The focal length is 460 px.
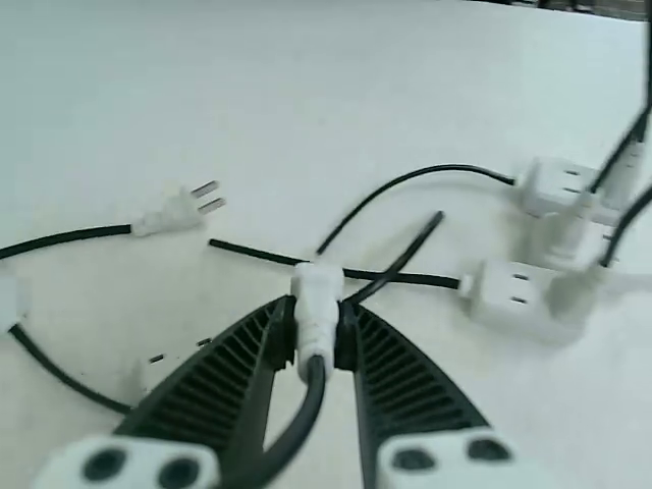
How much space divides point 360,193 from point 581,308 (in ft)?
0.411

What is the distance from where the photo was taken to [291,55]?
325 millimetres

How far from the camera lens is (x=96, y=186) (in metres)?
0.278

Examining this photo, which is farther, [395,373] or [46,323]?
[46,323]

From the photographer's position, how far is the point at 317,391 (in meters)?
0.107

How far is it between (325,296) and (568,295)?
0.408ft

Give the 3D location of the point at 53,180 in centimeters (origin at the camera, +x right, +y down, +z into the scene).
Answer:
(-16.2, -3.5, 28.2)

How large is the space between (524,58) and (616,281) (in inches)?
6.50

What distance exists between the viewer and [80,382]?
0.730 ft

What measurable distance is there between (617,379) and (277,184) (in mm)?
197

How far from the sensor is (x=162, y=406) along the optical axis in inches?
3.45

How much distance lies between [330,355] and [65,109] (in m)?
0.283

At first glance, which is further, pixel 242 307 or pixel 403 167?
pixel 403 167

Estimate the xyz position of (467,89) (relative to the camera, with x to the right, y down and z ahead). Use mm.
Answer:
(96, -98, 303)

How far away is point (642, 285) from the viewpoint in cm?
23.4

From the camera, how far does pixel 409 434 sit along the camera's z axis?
8.3 centimetres

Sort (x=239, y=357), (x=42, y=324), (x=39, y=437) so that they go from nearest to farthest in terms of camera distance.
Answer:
(x=239, y=357) < (x=39, y=437) < (x=42, y=324)

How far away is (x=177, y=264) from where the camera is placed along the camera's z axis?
9.84 inches

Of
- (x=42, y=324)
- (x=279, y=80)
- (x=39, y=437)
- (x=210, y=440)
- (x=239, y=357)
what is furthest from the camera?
(x=279, y=80)

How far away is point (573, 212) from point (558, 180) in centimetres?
4.2

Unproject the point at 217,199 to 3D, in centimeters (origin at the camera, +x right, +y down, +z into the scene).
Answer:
(-6.0, -2.3, 26.8)

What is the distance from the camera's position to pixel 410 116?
29.4 cm

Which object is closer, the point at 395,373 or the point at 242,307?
the point at 395,373
